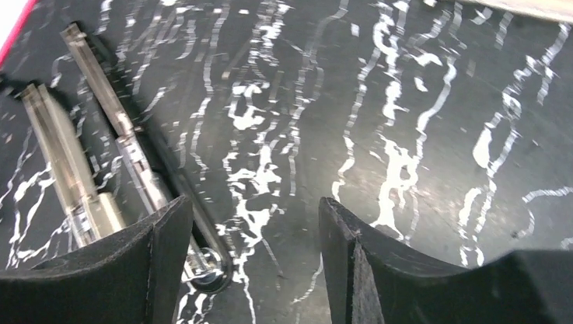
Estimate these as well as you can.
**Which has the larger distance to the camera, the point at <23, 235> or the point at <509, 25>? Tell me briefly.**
the point at <23, 235>

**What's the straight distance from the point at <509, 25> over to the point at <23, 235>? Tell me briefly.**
I'd say 47.0 centimeters.

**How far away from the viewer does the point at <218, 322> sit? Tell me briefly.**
That's 26.7 centimeters.

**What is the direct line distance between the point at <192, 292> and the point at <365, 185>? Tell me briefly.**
That's roughly 16.7 centimeters.

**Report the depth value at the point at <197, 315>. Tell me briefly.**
I'd say 27.2 centimeters.

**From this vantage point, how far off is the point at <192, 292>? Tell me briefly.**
Estimated at 27.6 centimeters.

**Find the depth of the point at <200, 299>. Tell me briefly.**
Somewhere near 27.4 centimeters.

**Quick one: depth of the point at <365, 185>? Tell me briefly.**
The point at <365, 185> sits about 25.7 centimeters away.

